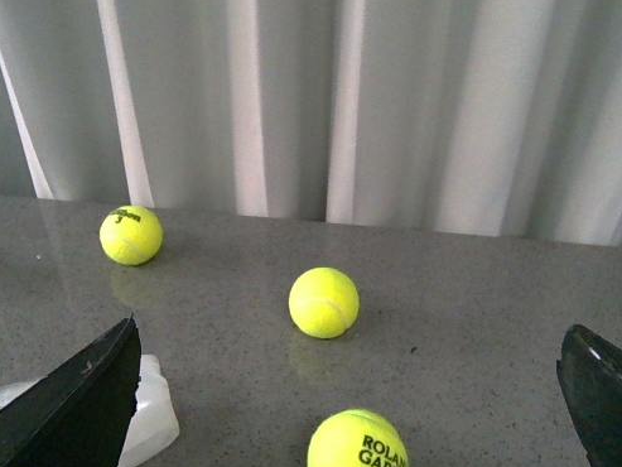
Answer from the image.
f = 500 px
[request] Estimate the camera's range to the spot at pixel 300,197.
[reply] 69.9 centimeters.
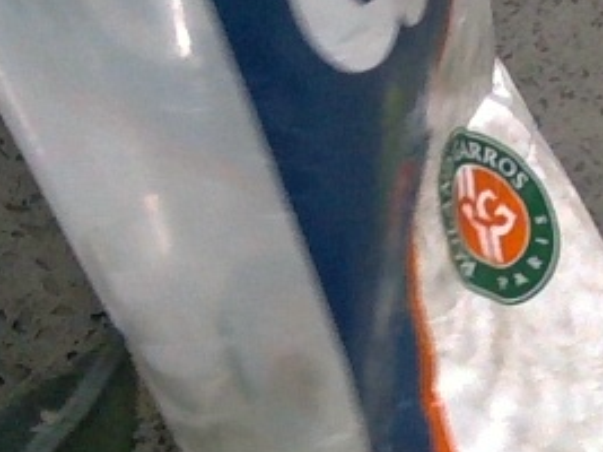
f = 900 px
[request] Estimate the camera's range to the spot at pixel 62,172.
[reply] 9.8 centimeters.
